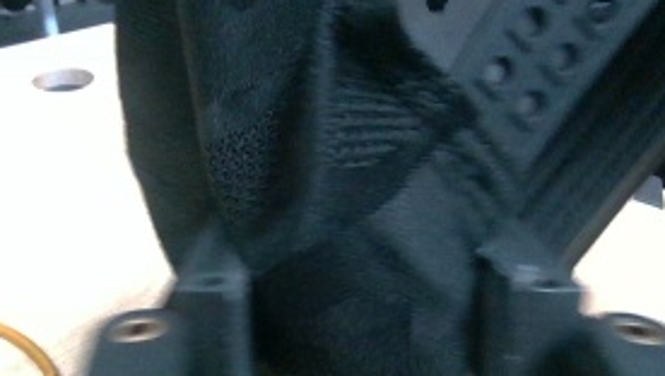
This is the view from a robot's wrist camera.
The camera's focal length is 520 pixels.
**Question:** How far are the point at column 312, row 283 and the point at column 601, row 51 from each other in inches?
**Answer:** 2.5

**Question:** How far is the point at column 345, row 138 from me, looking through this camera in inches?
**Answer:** 3.1

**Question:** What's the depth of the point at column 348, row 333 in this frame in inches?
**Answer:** 3.3

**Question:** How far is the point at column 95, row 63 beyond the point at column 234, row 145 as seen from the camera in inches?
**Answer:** 15.2

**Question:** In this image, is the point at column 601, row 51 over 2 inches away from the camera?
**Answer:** yep

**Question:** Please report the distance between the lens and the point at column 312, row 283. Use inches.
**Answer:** 3.2

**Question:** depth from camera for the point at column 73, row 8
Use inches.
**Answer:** 83.1

